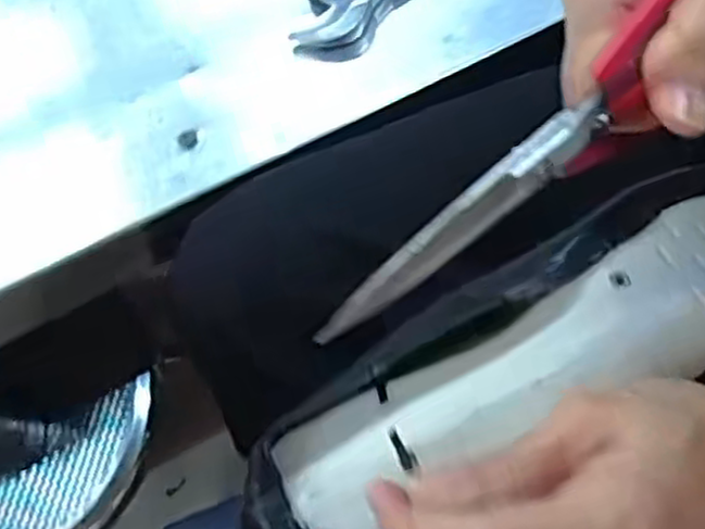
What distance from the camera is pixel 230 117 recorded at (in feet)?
1.565

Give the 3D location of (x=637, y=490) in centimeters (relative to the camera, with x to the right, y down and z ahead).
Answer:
(7.8, 6.0, 22.0)

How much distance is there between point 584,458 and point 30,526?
0.600 metres

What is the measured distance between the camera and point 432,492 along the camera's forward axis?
23.2 cm

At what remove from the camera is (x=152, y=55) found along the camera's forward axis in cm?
50.5

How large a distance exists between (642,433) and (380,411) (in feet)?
0.318

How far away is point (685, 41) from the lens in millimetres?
232

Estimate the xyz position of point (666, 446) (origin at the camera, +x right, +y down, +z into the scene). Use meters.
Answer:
(0.091, 0.051, 0.231)

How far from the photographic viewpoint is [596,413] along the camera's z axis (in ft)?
0.801

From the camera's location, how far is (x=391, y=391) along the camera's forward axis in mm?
301

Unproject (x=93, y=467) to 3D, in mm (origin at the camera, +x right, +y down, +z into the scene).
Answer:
(-212, 164, 730)

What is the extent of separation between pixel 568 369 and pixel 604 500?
0.249ft

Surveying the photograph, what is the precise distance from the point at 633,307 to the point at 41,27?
424 millimetres

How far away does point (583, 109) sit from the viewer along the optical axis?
0.792 ft

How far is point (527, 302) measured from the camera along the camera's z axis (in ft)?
0.987

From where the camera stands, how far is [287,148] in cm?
46.6

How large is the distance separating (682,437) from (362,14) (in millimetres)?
329
